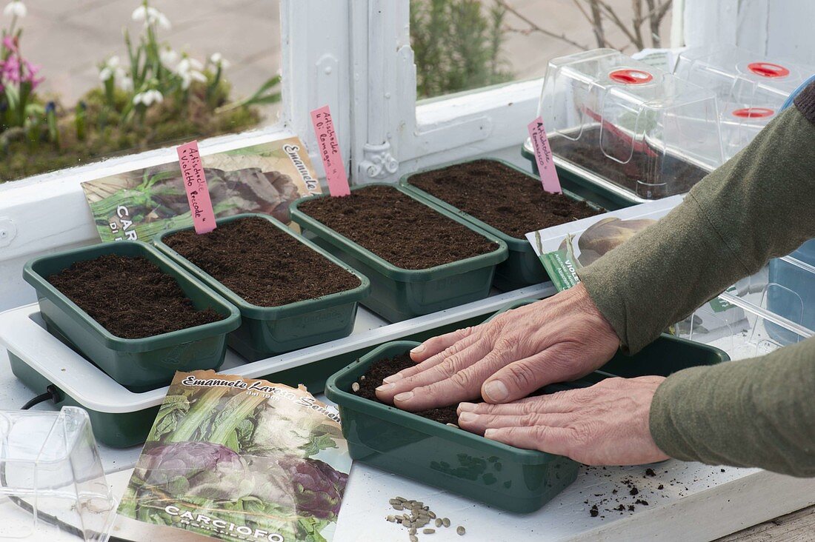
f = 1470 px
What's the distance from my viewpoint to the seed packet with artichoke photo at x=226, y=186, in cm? 120.4
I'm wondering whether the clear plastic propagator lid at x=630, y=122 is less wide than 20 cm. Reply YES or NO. YES
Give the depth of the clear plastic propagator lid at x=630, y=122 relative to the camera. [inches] 49.6
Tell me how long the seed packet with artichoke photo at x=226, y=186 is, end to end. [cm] 18.4
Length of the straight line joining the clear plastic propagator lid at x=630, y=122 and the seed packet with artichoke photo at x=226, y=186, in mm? 348
